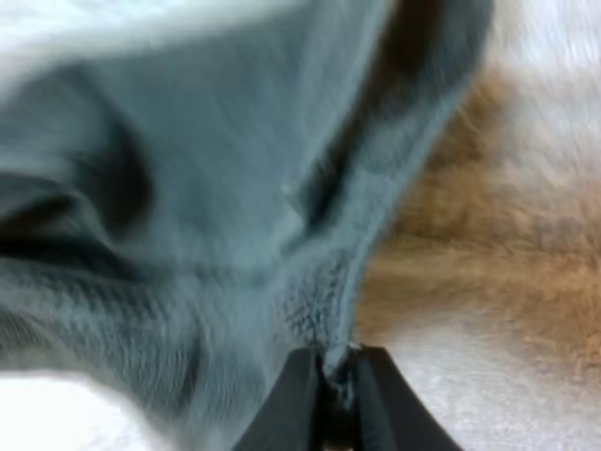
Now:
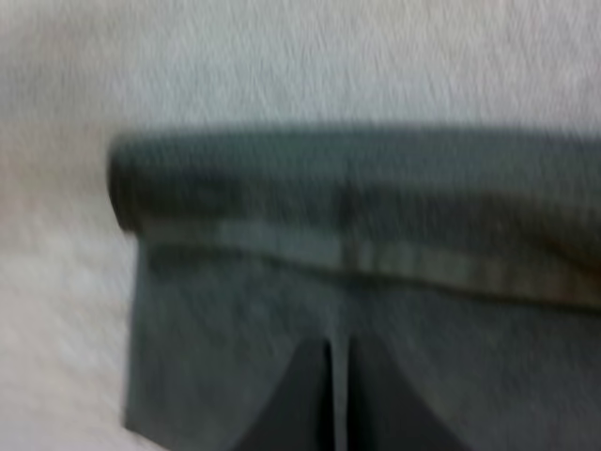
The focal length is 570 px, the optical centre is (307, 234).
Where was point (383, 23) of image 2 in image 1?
out of view
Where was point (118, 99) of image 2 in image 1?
out of view
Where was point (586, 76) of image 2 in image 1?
out of view
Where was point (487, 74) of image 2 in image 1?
out of view
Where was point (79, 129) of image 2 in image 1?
out of view
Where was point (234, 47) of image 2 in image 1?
out of view
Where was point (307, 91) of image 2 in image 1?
out of view
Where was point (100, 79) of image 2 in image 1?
out of view
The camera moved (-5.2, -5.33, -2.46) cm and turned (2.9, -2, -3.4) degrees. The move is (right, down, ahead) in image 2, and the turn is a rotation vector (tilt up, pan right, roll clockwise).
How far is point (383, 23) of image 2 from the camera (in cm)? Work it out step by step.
In image 1: out of view, so can't triangulate
Depth ≈ 29.4 cm
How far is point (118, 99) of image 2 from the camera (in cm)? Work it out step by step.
In image 1: out of view, so can't triangulate
Depth ≈ 38.1 cm
